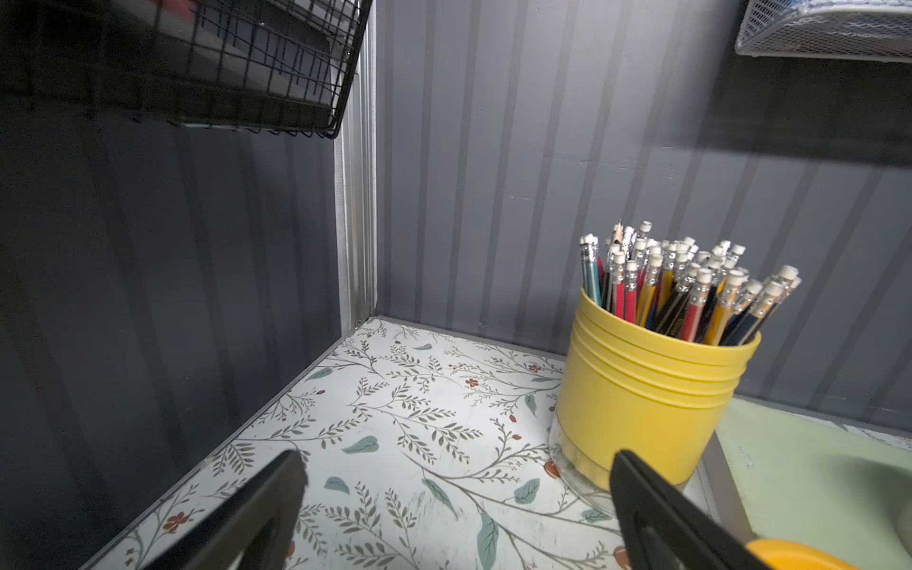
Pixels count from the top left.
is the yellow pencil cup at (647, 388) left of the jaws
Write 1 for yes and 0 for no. 0
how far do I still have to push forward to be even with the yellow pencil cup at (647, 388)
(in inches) About 3.7 in
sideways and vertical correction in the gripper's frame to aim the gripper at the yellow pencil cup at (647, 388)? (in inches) 4.9 in right; 2.4 in down
